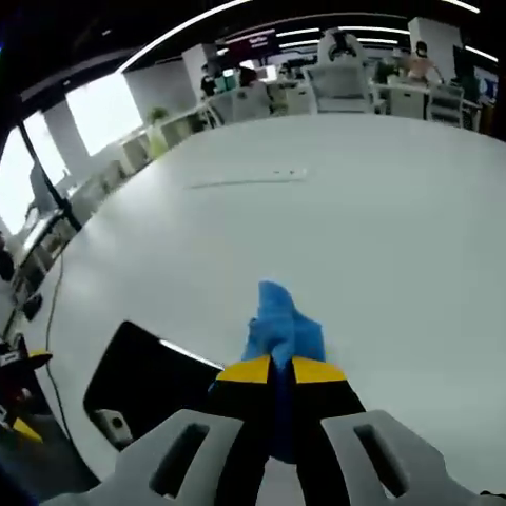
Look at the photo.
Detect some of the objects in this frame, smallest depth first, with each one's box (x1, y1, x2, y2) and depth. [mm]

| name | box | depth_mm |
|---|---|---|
| white office chair | [303, 63, 373, 114] | 1177 |
| white office chair | [231, 82, 271, 123] | 1604 |
| green potted plant | [148, 106, 169, 125] | 2935 |

